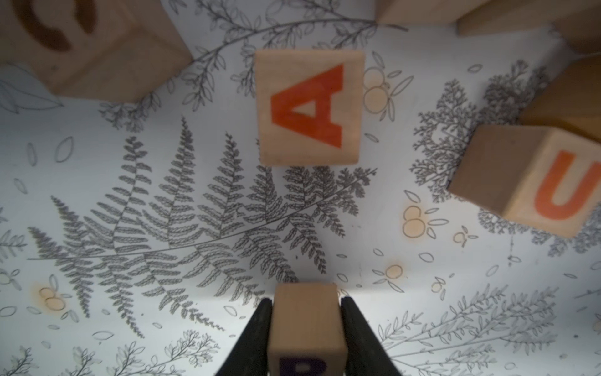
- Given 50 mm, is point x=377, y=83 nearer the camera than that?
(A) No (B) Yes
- A
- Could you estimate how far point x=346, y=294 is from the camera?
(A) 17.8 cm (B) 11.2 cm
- B
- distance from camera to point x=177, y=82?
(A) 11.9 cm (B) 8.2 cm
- B
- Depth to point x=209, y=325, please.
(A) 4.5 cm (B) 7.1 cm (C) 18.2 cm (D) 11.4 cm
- D
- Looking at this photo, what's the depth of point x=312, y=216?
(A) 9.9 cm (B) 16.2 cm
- A
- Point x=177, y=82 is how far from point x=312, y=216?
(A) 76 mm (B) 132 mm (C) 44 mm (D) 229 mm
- A
